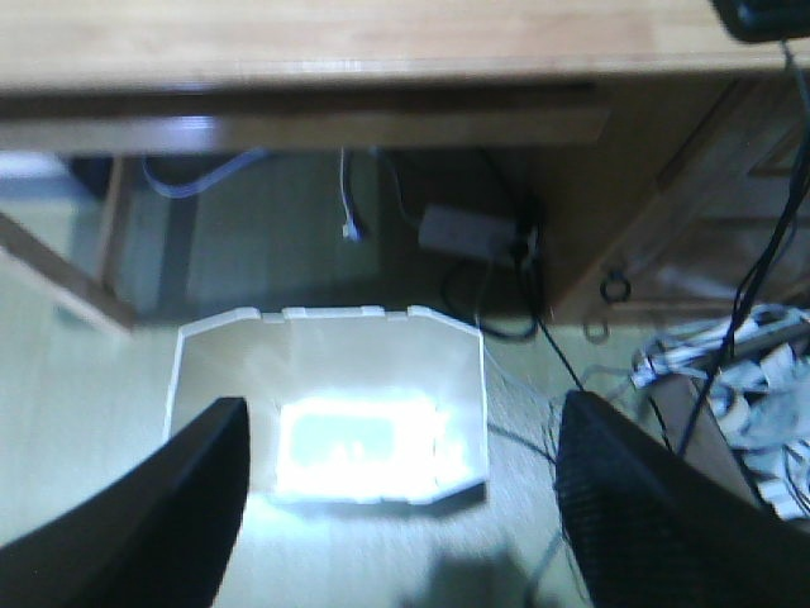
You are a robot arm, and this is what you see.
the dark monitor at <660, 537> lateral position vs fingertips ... Right: 3.0 cm.
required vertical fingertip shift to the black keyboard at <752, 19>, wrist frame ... Up: 8.5 cm.
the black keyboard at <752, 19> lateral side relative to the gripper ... Right.
